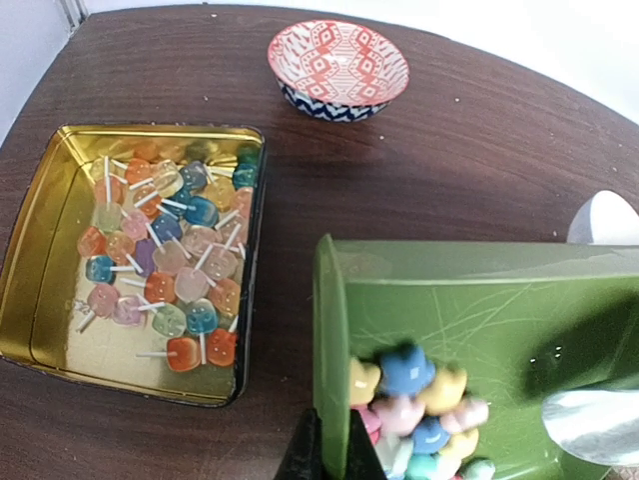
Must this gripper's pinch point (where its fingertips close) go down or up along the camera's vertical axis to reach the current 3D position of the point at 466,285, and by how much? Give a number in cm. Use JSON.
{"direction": "up", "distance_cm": 3.9}

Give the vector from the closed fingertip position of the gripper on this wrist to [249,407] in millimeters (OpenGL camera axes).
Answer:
(-52, -48, -103)

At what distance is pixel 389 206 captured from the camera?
0.869ft

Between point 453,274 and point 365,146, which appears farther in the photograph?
point 365,146

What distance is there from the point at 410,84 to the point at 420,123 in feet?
0.19

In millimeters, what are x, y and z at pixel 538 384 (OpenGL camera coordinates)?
(115, -73, -149)

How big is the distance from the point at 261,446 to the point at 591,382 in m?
0.21

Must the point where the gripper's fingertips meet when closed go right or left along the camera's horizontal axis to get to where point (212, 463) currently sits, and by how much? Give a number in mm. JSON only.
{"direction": "left", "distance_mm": 76}

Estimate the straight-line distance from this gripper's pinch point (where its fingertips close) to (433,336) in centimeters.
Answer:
6.0

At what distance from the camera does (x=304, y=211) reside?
25.2cm

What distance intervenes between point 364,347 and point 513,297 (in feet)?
0.22

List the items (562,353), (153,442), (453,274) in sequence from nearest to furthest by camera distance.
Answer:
(453,274) → (562,353) → (153,442)

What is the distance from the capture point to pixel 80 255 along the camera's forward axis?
20.6 cm

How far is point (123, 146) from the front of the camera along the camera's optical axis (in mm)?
219

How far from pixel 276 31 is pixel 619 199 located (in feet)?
1.34

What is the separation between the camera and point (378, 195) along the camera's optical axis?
26.7 centimetres

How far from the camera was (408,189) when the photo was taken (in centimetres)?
27.4

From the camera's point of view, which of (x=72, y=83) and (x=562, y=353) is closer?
(x=562, y=353)

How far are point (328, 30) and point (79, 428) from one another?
1.265 feet

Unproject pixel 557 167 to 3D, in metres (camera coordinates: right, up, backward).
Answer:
(0.272, 0.097, -0.326)

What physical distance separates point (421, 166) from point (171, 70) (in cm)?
26.9

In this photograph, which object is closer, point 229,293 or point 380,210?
point 229,293

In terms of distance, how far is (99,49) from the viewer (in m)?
0.29

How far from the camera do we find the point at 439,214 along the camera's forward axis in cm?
27.0

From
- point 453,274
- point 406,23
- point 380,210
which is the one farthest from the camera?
point 406,23

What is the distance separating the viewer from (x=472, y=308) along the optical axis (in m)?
0.13

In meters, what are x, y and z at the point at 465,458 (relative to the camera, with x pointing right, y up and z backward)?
(0.084, -0.126, -0.166)
